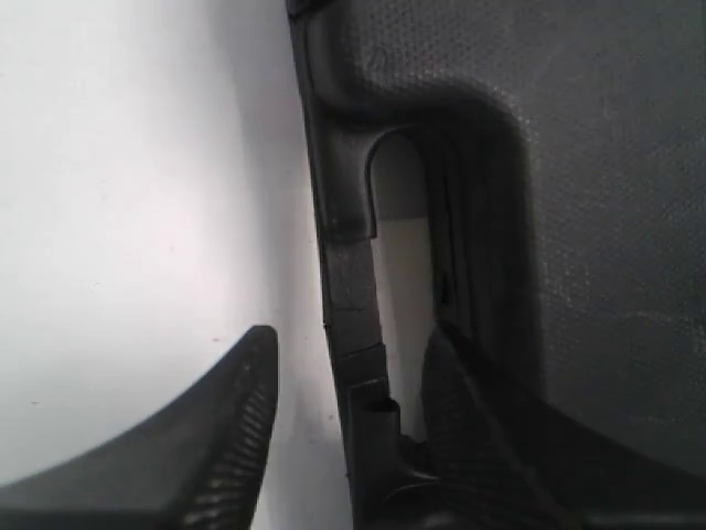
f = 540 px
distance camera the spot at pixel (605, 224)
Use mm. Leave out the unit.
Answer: 138
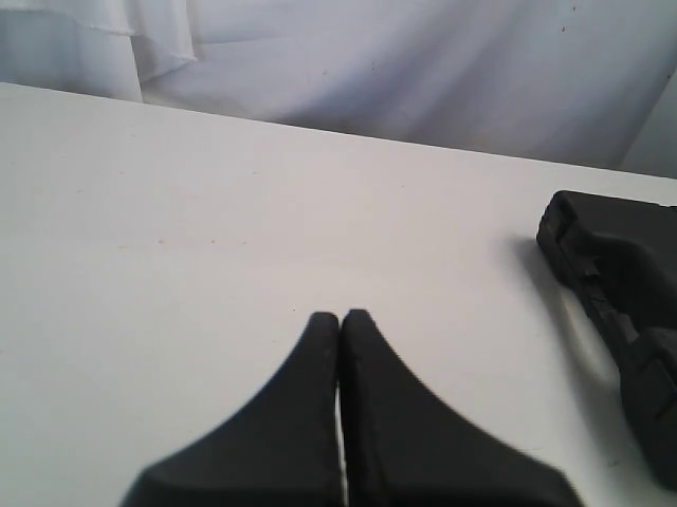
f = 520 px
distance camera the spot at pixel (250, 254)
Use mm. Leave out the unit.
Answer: 445
